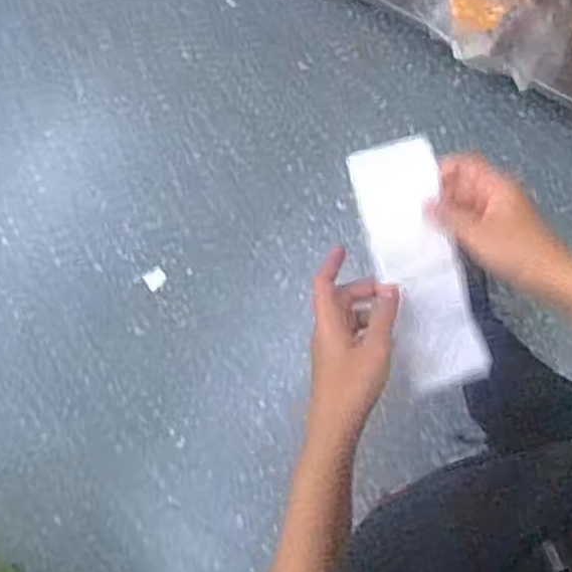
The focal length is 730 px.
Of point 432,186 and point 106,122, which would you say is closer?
point 432,186

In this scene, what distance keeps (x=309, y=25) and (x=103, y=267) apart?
66.9 centimetres

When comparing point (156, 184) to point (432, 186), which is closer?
point (432, 186)

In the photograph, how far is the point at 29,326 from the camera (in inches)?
63.84

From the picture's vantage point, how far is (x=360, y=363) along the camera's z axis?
496 millimetres

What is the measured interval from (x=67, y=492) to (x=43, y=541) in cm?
9.5

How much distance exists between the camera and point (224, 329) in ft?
5.01

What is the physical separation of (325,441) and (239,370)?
3.373 feet

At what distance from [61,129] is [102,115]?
0.307ft

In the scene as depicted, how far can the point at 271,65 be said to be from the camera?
1.58 m

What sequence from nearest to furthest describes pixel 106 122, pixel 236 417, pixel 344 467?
pixel 344 467
pixel 236 417
pixel 106 122

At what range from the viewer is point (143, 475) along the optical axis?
1.53m

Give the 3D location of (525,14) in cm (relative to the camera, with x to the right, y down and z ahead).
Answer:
(39.8, -45.4, 115.4)

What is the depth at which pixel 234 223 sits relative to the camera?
154.4 centimetres

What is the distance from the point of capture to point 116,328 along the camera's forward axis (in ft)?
5.19

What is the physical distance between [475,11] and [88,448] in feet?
3.66

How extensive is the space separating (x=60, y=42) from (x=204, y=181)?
489mm

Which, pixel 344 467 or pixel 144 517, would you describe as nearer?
pixel 344 467

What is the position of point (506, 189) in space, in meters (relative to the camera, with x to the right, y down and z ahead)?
(0.160, -0.070, 0.512)

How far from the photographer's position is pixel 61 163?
5.508ft

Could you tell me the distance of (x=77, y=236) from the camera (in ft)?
5.36

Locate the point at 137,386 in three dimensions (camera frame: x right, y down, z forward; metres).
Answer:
(-0.289, 0.198, 1.560)

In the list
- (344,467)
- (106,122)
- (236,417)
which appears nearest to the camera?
(344,467)
